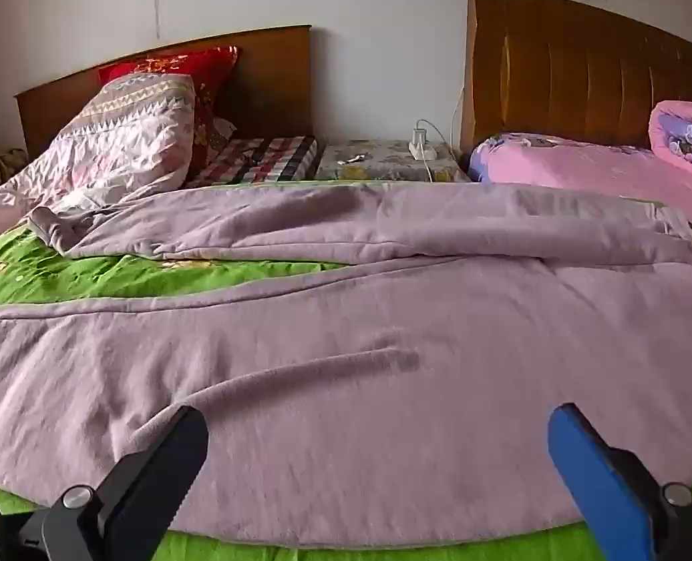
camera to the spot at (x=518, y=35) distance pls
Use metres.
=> Approximately 1.277m.
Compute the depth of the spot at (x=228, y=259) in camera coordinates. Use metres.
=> 0.410m.
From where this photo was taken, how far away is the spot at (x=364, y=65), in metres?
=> The depth is 1.481m.
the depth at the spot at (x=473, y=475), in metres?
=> 0.198m, roughly.
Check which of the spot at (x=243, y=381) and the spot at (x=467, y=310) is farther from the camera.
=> The spot at (x=467, y=310) is more distant.
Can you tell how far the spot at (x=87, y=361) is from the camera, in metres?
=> It's roughly 0.276m from the lens.
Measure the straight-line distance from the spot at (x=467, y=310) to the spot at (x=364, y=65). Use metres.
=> Roughly 1.451m in a straight line.
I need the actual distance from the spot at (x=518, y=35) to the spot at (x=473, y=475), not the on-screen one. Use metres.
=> Best guess: 1.610m.
